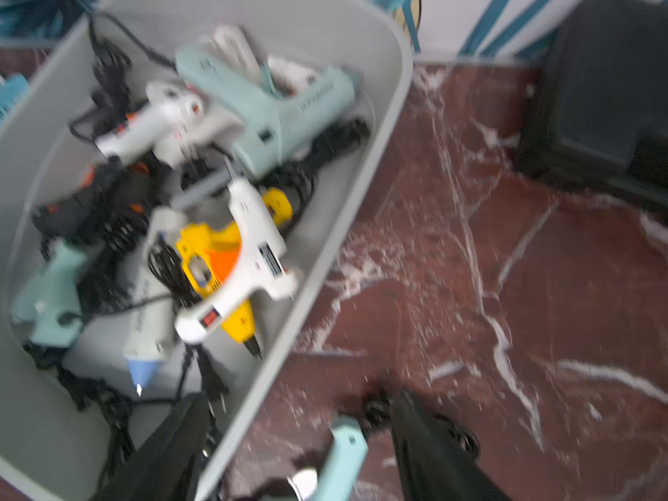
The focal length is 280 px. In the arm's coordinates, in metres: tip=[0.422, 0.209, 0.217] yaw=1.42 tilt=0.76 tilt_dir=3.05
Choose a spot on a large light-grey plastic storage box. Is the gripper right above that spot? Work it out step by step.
Large light-grey plastic storage box: pixel (8, 409)
Spot straight below the gripper: (309, 362)
Gap right in the image ≈ -0.251 m
Gap up in the image ≈ -0.034 m
Image right, in the arm's axes = (cos(yaw), sin(yaw)) = (cos(1.42), sin(1.42)) = (0.150, 0.989)
Image up, in the arm's axes = (-sin(yaw), cos(yaw)) = (-0.989, 0.150)
Move = gap right × image right + gap up × image up = -0.251 × (0.150, 0.989) + (-0.034) × (-0.989, 0.150) = (-0.004, -0.253) m
Target = tip + move = (0.422, 0.209) + (-0.004, -0.253) = (0.418, -0.044) m
Length of the move = √((-0.004)² + (-0.253)²) = 0.253 m
Lined up (within 0.02 m)? 0.253 ≥ 0.02, so no
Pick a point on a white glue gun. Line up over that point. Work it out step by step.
White glue gun: pixel (259, 272)
Spot straight below the gripper: (309, 362)
Gap right in the image ≈ -0.042 m
Gap up in the image ≈ 0.072 m
Image right, in the arm's axes = (cos(yaw), sin(yaw)) = (cos(1.42), sin(1.42)) = (0.150, 0.989)
Image up, in the arm's axes = (-sin(yaw), cos(yaw)) = (-0.989, 0.150)
Move = gap right × image right + gap up × image up = -0.042 × (0.150, 0.989) + 0.072 × (-0.989, 0.150) = (-0.078, -0.031) m
Target = tip + move = (0.422, 0.209) + (-0.078, -0.031) = (0.344, 0.178) m
Length of the move = √((-0.078)² + (-0.031)²) = 0.084 m
Lined up already (within 0.02 m)? 0.084 ≥ 0.02, so no
